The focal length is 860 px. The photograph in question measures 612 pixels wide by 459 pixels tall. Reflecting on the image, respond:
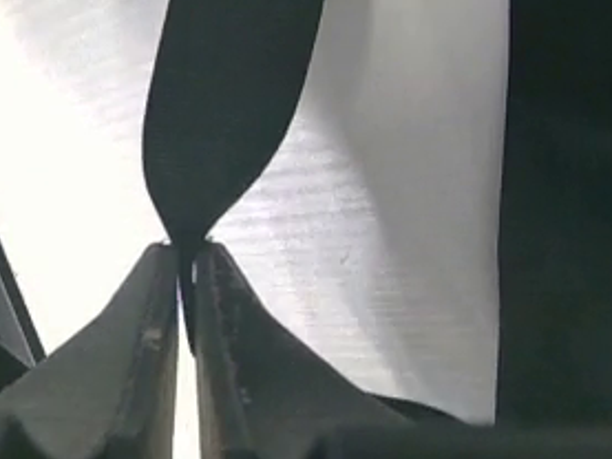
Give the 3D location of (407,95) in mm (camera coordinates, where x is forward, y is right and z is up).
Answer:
(160, 18, 25)

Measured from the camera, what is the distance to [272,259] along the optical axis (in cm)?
19.4

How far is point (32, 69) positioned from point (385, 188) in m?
0.101

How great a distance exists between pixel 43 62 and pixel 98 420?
155 millimetres

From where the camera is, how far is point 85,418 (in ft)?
0.250

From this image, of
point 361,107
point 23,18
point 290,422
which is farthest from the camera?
point 23,18

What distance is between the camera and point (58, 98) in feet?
0.696

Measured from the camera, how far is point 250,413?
0.259ft

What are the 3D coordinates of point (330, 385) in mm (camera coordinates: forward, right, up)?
(88, 2, -15)

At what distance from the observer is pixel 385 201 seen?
172 mm

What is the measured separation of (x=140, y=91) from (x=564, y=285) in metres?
0.100

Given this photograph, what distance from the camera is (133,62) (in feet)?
0.634

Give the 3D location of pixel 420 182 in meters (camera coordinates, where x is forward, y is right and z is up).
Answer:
(0.166, 0.021, 0.009)

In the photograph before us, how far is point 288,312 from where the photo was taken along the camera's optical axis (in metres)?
0.198

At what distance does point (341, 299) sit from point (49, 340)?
0.112m

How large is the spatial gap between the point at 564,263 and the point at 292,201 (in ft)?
0.184

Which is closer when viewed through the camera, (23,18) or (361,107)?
(361,107)

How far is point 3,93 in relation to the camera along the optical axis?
22.4 cm

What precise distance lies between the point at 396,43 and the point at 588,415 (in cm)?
7.6

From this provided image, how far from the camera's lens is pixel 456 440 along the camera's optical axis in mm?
35

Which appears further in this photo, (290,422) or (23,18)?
(23,18)

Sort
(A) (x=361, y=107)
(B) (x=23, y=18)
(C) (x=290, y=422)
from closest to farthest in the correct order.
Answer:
(C) (x=290, y=422)
(A) (x=361, y=107)
(B) (x=23, y=18)
